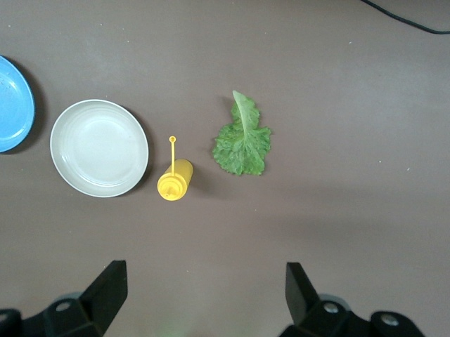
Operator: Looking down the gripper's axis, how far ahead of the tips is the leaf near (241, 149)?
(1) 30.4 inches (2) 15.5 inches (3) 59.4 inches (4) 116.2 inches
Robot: (2) 15.5 inches
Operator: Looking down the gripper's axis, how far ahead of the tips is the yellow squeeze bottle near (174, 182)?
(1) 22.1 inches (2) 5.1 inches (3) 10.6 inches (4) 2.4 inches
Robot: (3) 10.6 inches
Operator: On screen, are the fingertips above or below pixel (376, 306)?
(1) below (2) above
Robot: (2) above
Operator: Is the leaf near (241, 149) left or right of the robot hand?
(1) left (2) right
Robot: (2) right
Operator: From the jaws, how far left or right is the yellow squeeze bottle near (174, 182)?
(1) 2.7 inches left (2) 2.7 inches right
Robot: (1) 2.7 inches left
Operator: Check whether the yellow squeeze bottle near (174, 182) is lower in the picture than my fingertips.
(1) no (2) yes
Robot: (1) no
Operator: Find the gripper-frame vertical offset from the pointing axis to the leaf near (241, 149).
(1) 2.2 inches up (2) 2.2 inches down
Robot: (1) 2.2 inches up
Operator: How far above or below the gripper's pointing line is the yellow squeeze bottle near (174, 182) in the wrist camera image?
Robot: 0.4 inches up
